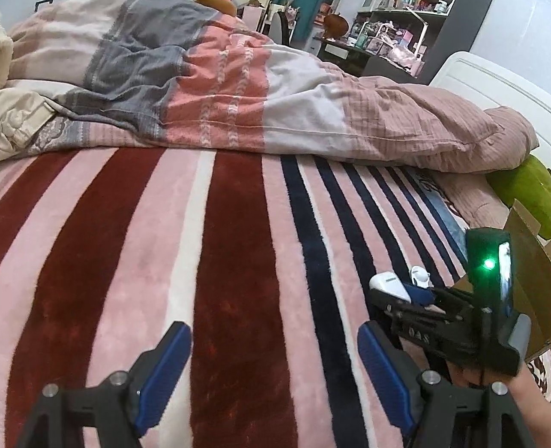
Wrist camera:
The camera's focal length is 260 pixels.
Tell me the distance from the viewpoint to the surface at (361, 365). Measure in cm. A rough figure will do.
Approximately 20 cm

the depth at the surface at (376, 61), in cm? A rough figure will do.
Approximately 117 cm

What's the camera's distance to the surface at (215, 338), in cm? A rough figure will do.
Approximately 18 cm

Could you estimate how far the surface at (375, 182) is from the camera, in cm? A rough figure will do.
Approximately 50 cm

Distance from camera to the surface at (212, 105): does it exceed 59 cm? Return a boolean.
False

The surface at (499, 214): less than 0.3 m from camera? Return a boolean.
False

